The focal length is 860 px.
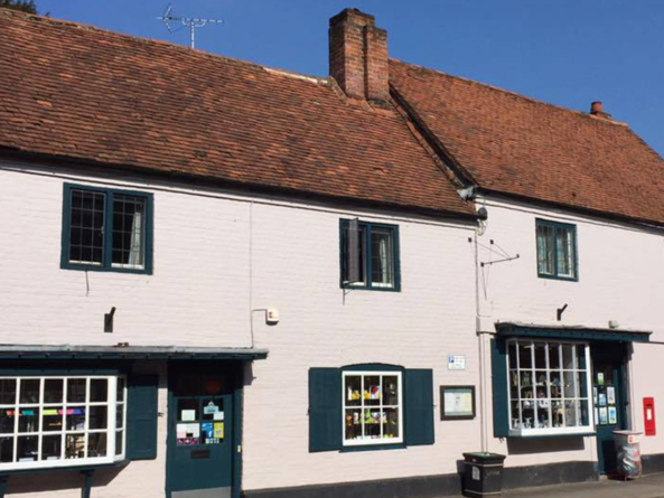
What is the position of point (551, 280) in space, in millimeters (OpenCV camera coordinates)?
(4597, 656, 18069)

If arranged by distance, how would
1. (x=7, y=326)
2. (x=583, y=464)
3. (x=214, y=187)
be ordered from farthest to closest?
(x=583, y=464) > (x=214, y=187) > (x=7, y=326)

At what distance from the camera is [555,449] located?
17.4 m

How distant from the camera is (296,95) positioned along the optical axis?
59.7 ft

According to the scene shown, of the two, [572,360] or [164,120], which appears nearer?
[164,120]

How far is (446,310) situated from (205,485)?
568cm

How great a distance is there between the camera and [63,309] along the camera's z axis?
40.3 ft

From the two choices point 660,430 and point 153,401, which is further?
point 660,430

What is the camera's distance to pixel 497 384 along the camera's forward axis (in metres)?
16.6

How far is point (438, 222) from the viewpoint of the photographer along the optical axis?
16590 mm

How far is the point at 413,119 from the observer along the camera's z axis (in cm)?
1920

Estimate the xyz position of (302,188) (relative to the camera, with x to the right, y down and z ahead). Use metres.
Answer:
(-0.50, -1.04, 14.85)

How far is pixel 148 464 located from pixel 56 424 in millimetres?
1565

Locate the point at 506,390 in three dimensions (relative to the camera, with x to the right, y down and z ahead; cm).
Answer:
(339, 274, 1676)

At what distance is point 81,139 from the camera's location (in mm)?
13187

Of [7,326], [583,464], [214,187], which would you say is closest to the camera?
[7,326]

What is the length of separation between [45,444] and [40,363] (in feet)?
3.69

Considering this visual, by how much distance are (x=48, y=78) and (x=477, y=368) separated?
9.35 metres

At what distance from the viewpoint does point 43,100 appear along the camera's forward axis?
1371 cm

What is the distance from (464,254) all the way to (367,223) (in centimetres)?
231

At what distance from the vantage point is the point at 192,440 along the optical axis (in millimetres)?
13372

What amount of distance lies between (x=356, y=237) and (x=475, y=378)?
3813 mm
